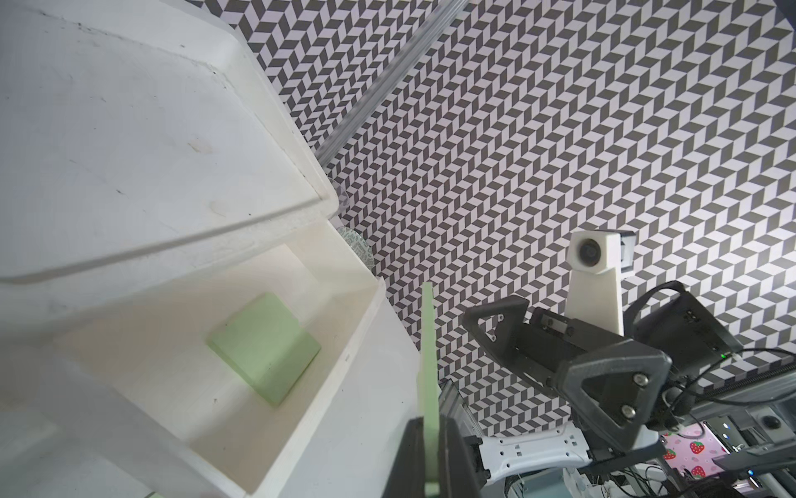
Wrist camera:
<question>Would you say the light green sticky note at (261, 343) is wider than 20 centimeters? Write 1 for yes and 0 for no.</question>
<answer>0</answer>
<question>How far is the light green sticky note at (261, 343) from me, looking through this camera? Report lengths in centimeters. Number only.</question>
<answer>25.7</answer>
